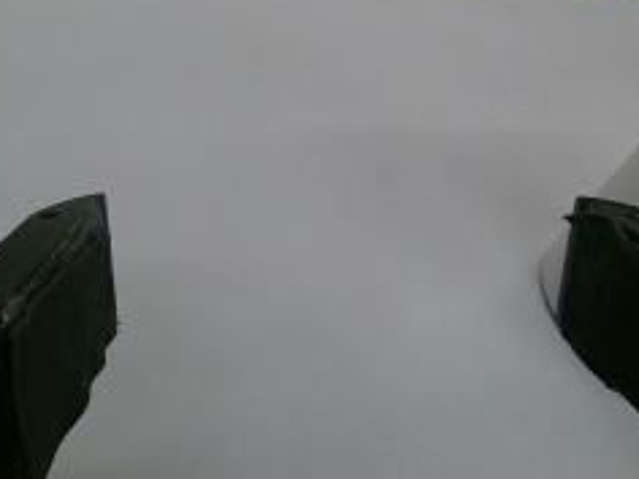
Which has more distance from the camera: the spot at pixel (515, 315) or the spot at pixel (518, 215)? The spot at pixel (518, 215).
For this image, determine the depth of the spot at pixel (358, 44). 0.305 meters.
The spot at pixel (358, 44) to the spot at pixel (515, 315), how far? 0.168 meters.
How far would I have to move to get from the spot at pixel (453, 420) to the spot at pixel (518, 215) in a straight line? 0.109 meters.
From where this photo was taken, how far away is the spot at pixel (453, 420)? 0.168 meters.
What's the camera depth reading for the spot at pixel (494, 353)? 0.190 meters.
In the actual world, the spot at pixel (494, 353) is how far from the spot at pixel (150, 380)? 0.106 meters.
